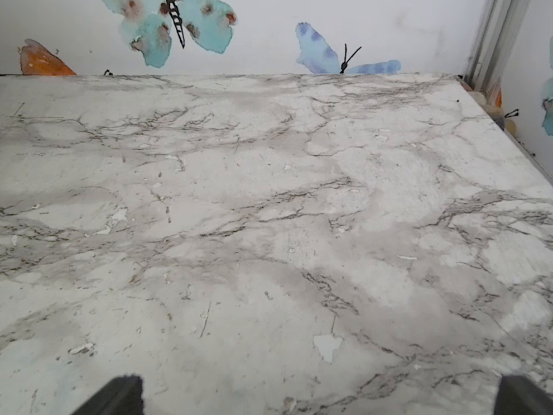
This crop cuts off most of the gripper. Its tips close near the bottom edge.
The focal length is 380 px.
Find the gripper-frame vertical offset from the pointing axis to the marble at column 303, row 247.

down by 6 centimeters

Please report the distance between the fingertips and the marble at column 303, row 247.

15 centimeters

